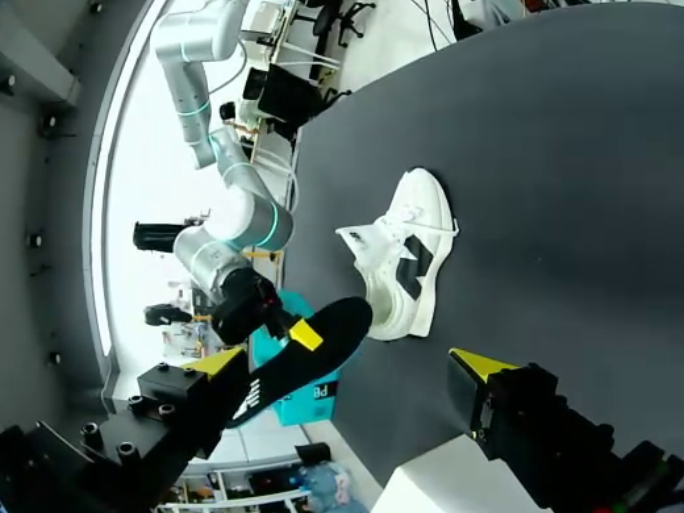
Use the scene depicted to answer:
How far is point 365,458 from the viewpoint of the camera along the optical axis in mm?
575

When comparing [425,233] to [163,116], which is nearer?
[425,233]

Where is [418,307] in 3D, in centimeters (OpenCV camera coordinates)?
(12.6, 8.4, 44.2)

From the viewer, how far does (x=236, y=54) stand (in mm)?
2706

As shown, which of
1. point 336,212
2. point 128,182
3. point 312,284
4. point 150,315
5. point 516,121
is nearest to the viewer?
point 516,121

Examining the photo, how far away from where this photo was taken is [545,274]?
10.81 inches

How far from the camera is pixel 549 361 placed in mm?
254

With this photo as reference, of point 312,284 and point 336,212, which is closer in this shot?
point 336,212

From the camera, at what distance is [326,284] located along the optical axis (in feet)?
2.659

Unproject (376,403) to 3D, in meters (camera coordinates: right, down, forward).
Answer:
(0.076, 0.331, 0.561)

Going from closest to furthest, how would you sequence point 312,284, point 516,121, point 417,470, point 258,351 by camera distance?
point 417,470 → point 516,121 → point 312,284 → point 258,351

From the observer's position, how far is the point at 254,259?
3.485 metres

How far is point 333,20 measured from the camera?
2.106m

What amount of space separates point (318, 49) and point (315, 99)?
155.7cm

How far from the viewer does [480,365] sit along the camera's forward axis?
81mm

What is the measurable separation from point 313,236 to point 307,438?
3061mm

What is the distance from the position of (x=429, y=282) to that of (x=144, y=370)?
4.267 metres

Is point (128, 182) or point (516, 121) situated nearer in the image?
point (516, 121)

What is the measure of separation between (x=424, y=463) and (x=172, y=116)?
146.30 inches

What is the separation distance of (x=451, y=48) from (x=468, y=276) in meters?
0.434

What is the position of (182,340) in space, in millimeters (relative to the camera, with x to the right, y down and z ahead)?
(-2166, 1141, 3203)

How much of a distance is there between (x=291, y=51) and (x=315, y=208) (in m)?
3.159

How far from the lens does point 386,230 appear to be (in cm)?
41.6
